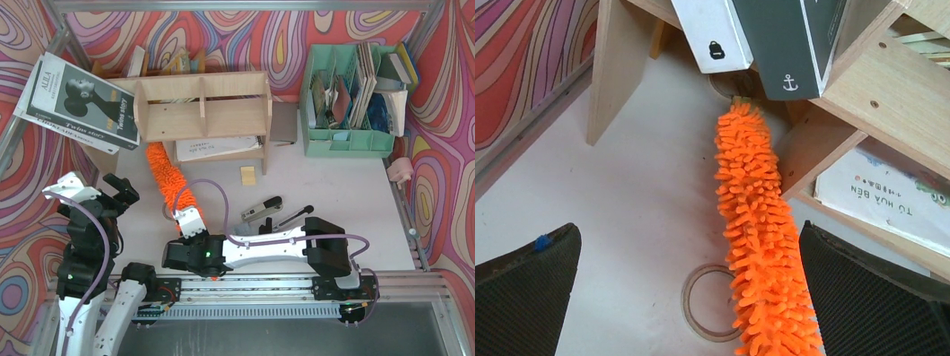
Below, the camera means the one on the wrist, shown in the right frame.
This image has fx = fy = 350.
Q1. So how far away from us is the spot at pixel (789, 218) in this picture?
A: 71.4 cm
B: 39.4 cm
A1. B

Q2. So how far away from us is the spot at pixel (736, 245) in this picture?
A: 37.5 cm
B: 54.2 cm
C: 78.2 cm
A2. A

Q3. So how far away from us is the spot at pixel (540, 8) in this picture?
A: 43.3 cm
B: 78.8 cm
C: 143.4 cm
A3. A

